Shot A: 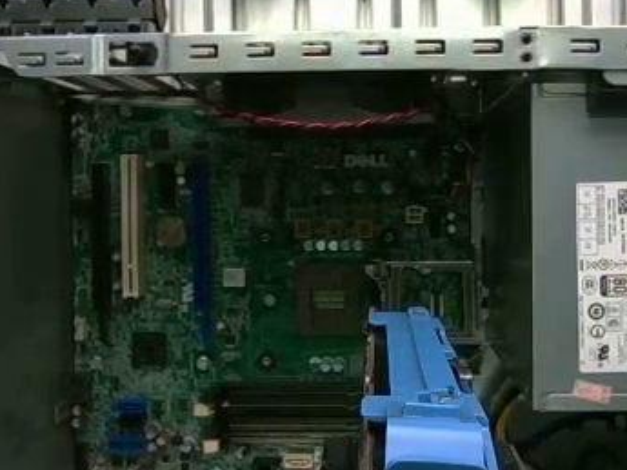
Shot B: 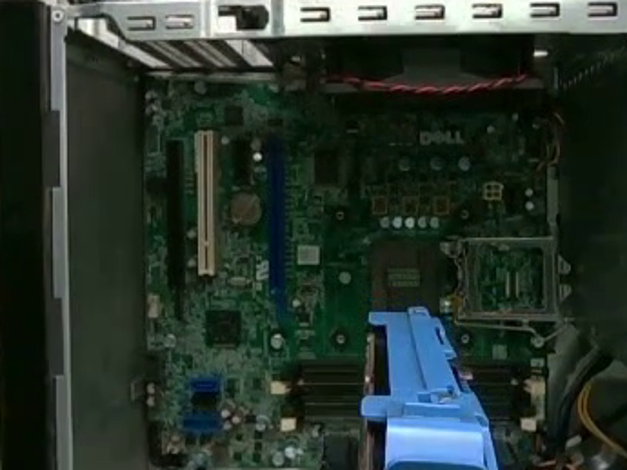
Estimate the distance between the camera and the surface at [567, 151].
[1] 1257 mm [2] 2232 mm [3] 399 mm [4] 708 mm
3
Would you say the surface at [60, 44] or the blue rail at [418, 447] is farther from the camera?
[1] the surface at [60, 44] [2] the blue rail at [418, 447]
1
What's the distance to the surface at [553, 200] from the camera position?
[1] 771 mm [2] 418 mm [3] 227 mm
2
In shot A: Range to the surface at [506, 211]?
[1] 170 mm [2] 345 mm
2
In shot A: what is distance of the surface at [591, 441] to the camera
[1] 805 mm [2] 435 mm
2
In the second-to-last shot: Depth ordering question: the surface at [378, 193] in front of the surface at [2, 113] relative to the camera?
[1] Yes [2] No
2
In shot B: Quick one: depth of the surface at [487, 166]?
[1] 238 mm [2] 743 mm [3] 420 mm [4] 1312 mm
3
